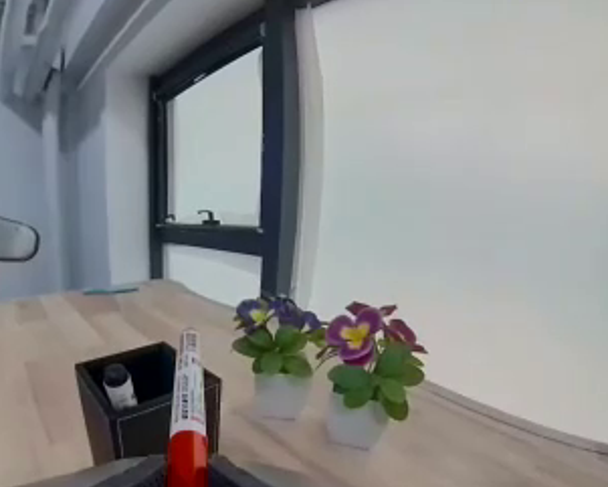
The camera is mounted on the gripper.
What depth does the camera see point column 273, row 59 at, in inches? It's roughly 39.7 inches from the lens.
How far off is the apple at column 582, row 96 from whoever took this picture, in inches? I don't see any apple in this image.
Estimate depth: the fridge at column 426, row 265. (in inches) I can't answer that: there isn't a fridge in the photo.
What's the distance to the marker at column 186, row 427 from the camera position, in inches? About 3.8 inches.
